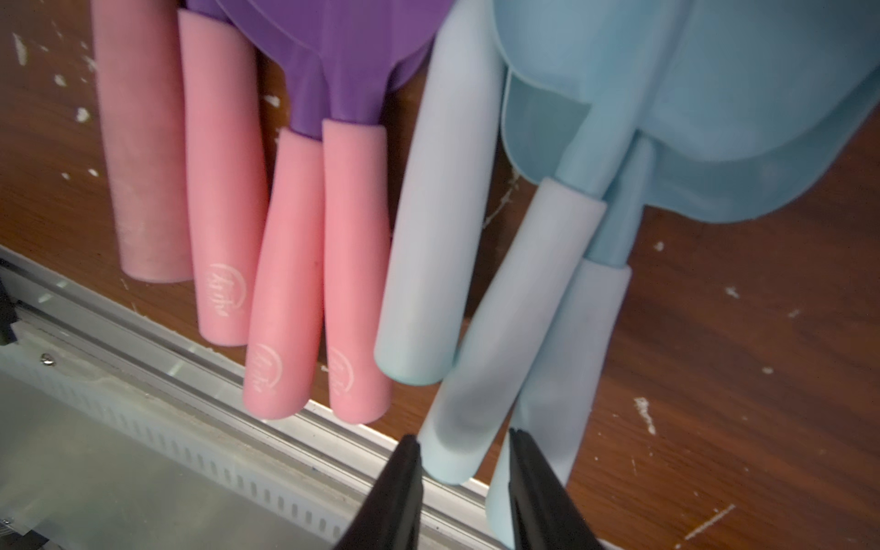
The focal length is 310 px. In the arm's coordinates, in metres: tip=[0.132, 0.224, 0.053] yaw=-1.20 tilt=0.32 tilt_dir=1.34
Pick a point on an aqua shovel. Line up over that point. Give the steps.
Aqua shovel: at (500, 334)
Where the gripper would land: (447, 450)
Offset right in the picture ≈ 0.014 m
Offset up in the picture ≈ 0.035 m
Picture right, in the arm's axes = (cos(yaw), sin(yaw)) = (cos(-1.20), sin(-1.20)) = (0.362, -0.932)
Picture up, in the arm's axes = (-sin(yaw), cos(yaw)) = (0.932, 0.362)
Move = offset right × picture right + offset up × picture up = 0.014 × (0.362, -0.932) + 0.035 × (0.932, 0.362) = (0.038, 0.000) m
Target = tip + move = (0.132, 0.224) + (0.038, 0.000) = (0.170, 0.224) m
Distance to move = √(0.038² + 0.000²) = 0.038 m
Lined up to begin with (within 0.02 m)? 0.038 ≥ 0.02, so no
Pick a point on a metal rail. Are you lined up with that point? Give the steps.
Metal rail: at (142, 334)
Where the gripper would land: (447, 450)
Offset right in the picture ≈ -0.206 m
Offset up in the picture ≈ -0.010 m, after correcting for the viewing angle (in raw pixels, the point is above the landing spot)
Picture right, in the arm's axes = (cos(yaw), sin(yaw)) = (cos(-1.20), sin(-1.20)) = (0.362, -0.932)
Picture up, in the arm's axes = (-sin(yaw), cos(yaw)) = (0.932, 0.362)
Move = offset right × picture right + offset up × picture up = -0.206 × (0.362, -0.932) + (-0.010) × (0.932, 0.362) = (-0.084, 0.188) m
Target = tip + move = (0.132, 0.224) + (-0.084, 0.188) = (0.048, 0.412) m
Distance to move = √((-0.084)² + 0.188²) = 0.206 m
Lined up (within 0.02 m)? 0.206 ≥ 0.02, so no
